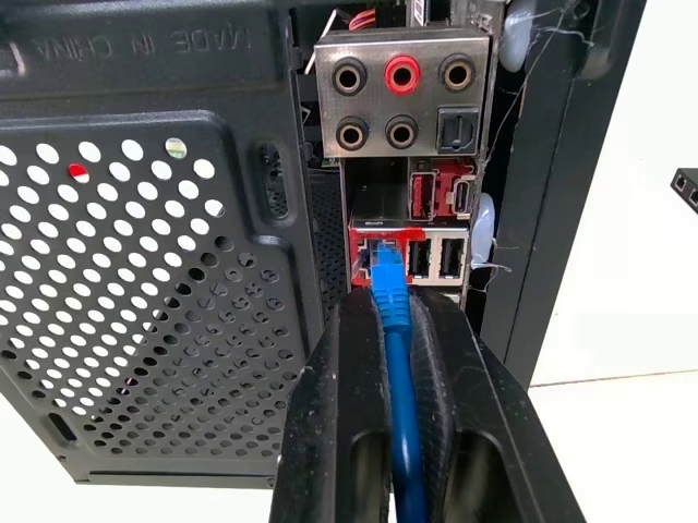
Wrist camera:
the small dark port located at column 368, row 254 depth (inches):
4.8
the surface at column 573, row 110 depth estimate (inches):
3.7
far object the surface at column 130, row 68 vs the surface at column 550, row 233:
surface at column 550, row 233
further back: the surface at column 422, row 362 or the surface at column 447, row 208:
surface at column 447, row 208
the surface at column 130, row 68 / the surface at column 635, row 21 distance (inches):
4.0
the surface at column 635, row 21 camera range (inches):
3.2
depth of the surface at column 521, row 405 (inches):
2.5
